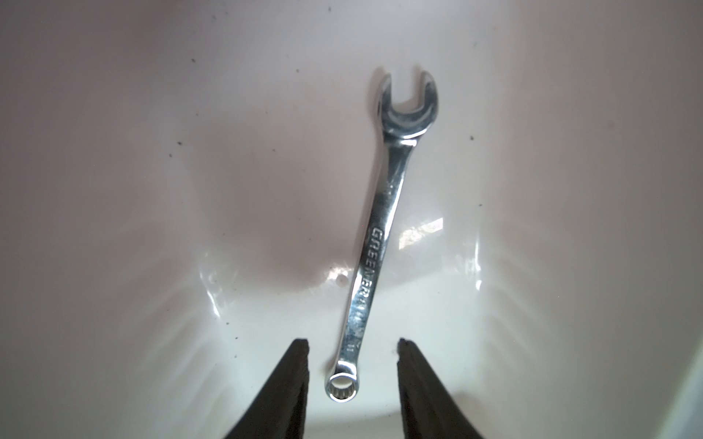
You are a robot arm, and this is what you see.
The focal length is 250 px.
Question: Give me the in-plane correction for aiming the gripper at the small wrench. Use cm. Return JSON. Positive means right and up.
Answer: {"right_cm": 1.9, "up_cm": 7.5}

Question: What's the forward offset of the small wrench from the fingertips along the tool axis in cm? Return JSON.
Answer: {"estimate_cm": 3.2}

